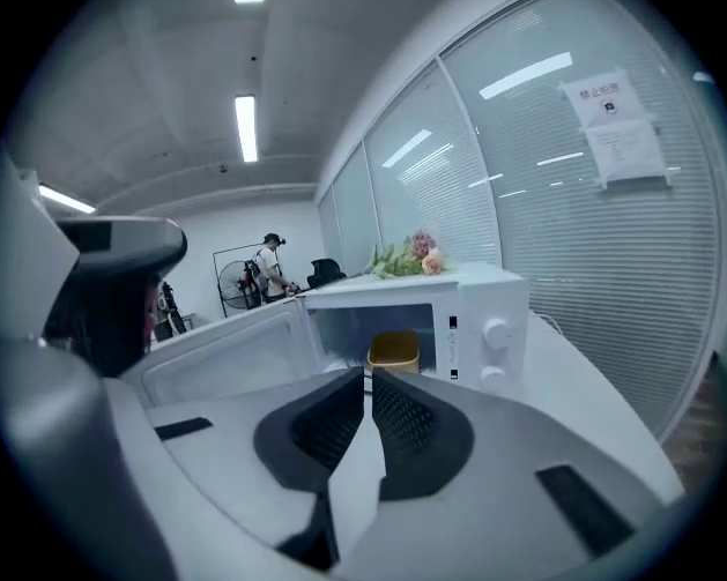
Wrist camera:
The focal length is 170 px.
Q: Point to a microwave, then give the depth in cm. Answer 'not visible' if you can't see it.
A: <495, 306>, 21.2 cm
